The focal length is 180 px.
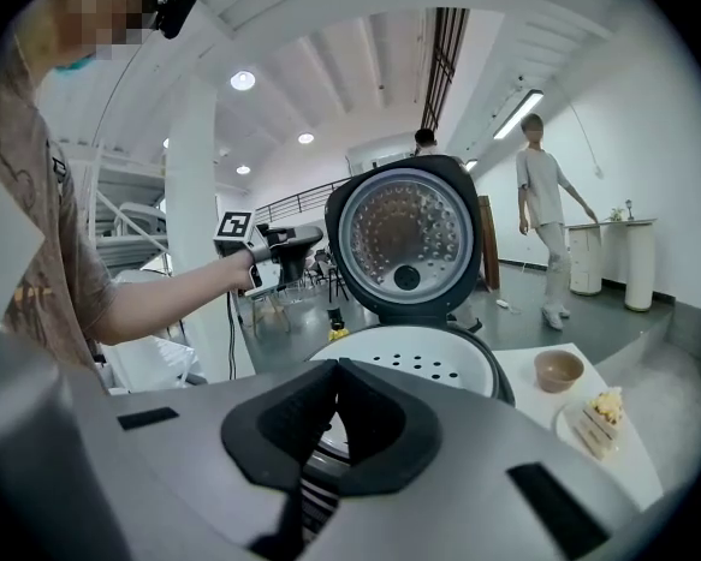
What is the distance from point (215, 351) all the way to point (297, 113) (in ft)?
24.617

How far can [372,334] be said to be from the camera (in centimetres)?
31.4

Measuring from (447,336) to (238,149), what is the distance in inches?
344.22

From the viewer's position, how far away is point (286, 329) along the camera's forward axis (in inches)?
97.31

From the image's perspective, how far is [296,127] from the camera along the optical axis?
554.6cm

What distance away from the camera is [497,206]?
10.687 feet

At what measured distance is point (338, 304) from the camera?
3073 millimetres

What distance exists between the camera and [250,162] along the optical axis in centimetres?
645.8

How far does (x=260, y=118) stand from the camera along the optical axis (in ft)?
14.534

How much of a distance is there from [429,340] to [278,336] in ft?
7.851

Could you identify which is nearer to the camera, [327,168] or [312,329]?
[312,329]

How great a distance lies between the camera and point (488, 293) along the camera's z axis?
2101 millimetres

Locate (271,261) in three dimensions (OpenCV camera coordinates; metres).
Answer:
(-0.132, -0.032, 0.286)

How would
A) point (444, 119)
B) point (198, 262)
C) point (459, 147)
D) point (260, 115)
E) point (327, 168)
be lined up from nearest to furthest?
point (198, 262) < point (444, 119) < point (459, 147) < point (260, 115) < point (327, 168)

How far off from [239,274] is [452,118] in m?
3.247

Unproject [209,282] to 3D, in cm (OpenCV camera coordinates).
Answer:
(-22.6, 0.6, 24.7)

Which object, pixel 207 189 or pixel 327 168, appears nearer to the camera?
pixel 207 189

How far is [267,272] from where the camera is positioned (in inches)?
11.03

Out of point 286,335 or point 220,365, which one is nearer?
point 220,365

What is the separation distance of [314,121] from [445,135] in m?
5.714

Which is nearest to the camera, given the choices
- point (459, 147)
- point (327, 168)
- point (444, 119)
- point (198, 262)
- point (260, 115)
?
point (198, 262)

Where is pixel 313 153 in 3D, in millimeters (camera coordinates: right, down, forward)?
(-1471, -5140, 6275)

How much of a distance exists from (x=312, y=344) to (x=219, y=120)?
7.136 metres
